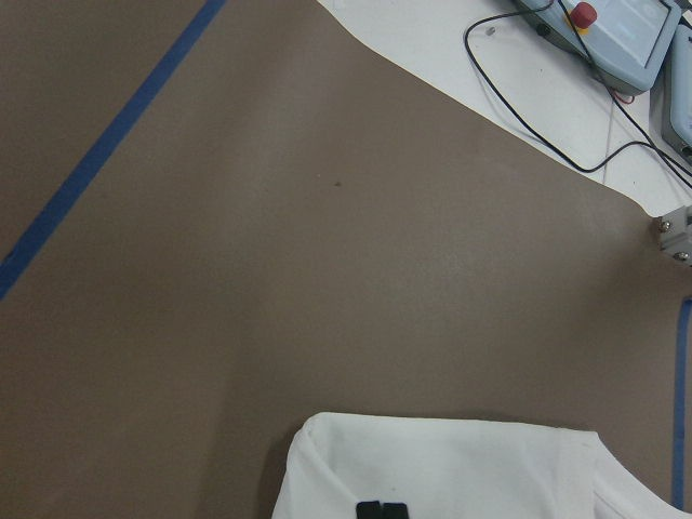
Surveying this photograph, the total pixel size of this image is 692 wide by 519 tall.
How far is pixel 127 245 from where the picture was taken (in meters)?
0.248

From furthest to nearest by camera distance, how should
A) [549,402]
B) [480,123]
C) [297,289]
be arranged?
[480,123]
[549,402]
[297,289]

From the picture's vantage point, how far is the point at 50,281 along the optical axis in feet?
0.754

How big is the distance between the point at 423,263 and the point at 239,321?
0.118 m

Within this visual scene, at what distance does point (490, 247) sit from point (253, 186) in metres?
0.158

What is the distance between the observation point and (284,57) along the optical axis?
326 mm

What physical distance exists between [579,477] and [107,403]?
25.8 cm

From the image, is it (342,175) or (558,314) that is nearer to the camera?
(342,175)

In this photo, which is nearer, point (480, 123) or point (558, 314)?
point (558, 314)

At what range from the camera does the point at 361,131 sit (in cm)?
32.7

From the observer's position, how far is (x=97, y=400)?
0.722ft

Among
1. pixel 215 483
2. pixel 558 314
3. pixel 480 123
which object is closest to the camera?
pixel 215 483

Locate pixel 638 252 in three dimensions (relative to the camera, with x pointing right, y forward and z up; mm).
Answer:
(223, 383, 8)

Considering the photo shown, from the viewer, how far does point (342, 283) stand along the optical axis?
0.284 metres

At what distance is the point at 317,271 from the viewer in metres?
0.281

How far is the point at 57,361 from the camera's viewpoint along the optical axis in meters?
0.220

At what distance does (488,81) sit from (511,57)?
0.063 m

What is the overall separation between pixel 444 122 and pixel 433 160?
1.43 inches

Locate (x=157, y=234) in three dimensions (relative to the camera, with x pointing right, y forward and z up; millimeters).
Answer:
(-96, 255, 14)

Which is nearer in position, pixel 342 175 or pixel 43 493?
pixel 43 493

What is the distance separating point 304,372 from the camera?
25.8 centimetres

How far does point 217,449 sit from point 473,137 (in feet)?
0.871

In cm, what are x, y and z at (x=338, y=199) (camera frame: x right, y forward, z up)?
(-0.5, 30.2, 3.8)
